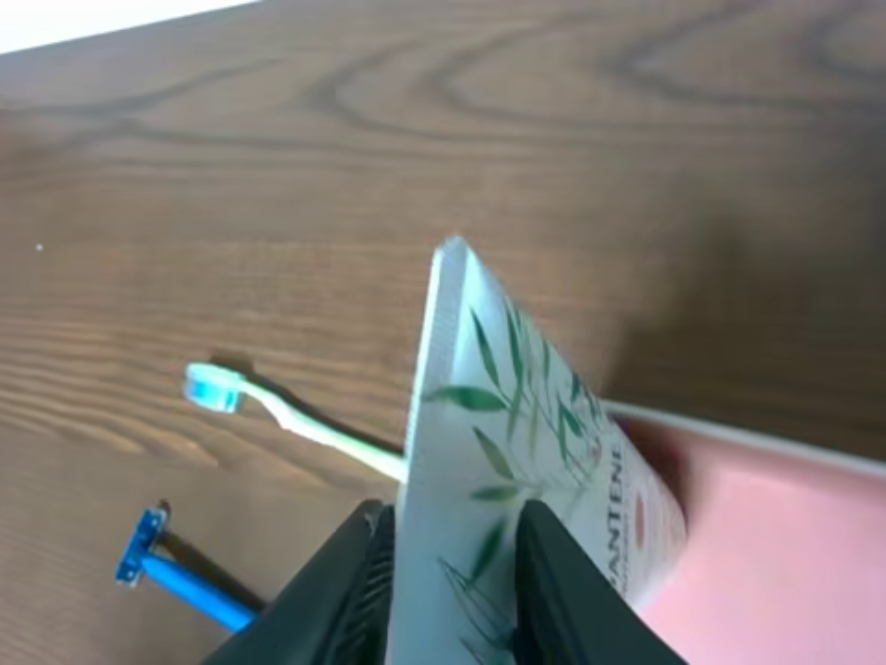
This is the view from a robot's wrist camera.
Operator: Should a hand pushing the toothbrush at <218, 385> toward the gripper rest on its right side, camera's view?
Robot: no
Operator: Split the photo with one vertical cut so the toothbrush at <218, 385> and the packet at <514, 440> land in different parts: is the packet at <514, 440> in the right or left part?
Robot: right
